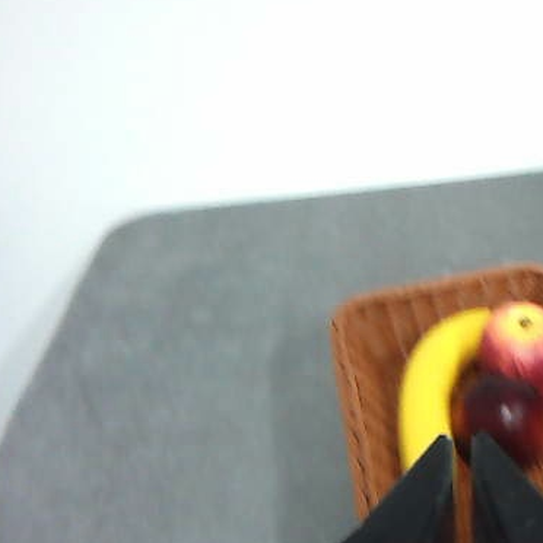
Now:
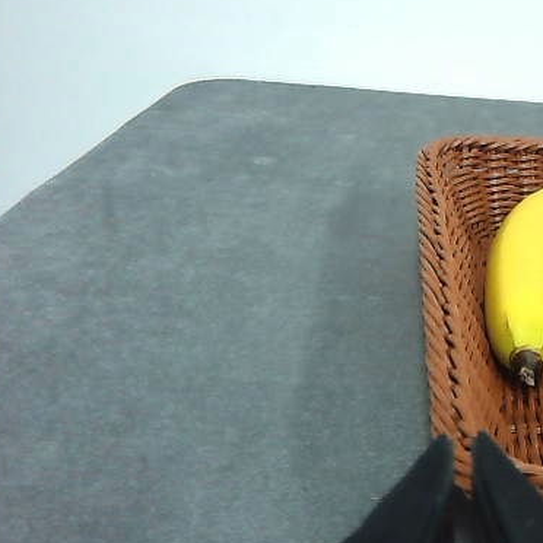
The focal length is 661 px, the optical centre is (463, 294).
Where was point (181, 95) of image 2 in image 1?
[112, 248]
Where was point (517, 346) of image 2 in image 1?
hidden
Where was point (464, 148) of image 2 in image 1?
[366, 308]
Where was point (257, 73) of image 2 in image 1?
[173, 208]
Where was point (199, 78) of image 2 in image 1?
[121, 219]
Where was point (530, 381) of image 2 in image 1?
hidden
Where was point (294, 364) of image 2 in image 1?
[270, 530]
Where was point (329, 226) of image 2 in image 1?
[270, 381]
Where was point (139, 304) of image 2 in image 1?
[142, 501]
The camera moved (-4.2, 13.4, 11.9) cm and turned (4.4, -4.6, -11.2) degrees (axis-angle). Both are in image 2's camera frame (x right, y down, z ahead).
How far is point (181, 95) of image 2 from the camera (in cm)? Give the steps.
In image 1: (112, 248)
Lens distortion: small
With the camera's turn undone = (112, 248) rotated by (-4.4, 4.6, 11.2) degrees = (189, 240)
Shift in y = 240 - 95 = 145 px
Pixels from centre = 240 - 294 = -54 px
Depth = (focal length * move down - pixels from centre * move ahead) / shift = (661 * 13.4 - (-54) * 11.9) / 145 = (8857.4 - (-642.6)) / 145 = 9500 / 145 = 65.5 cm
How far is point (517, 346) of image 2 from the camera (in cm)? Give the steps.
In image 1: hidden, so can't triangulate
Depth by eye ~ 28.7 cm
